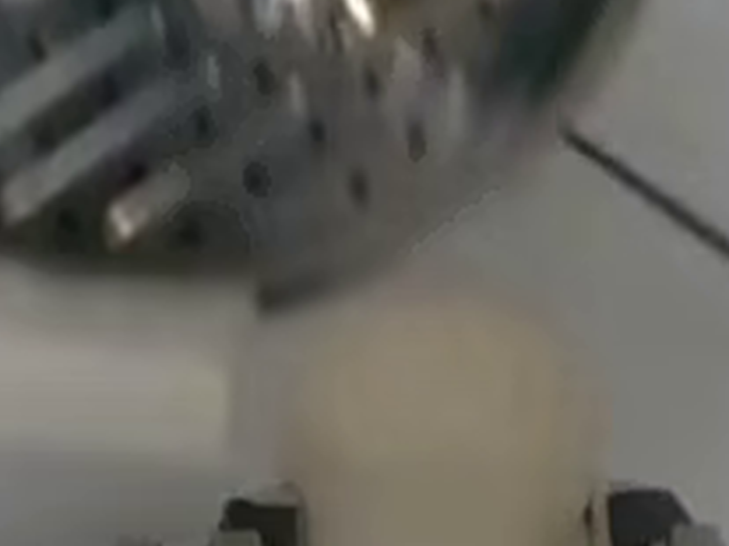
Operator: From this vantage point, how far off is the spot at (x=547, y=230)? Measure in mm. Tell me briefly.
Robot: About 530 mm.
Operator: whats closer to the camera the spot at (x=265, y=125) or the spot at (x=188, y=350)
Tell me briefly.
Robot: The spot at (x=188, y=350), I think.
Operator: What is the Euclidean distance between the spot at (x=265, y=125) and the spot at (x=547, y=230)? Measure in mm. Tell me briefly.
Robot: Close to 206 mm.
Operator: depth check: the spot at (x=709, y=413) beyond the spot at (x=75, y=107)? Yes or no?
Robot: Yes
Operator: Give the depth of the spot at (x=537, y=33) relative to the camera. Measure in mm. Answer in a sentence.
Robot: It's roughly 343 mm from the lens.
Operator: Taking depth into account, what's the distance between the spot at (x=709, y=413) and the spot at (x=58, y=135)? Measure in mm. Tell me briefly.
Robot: About 331 mm.
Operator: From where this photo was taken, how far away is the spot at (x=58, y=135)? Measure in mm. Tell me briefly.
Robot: Close to 346 mm.
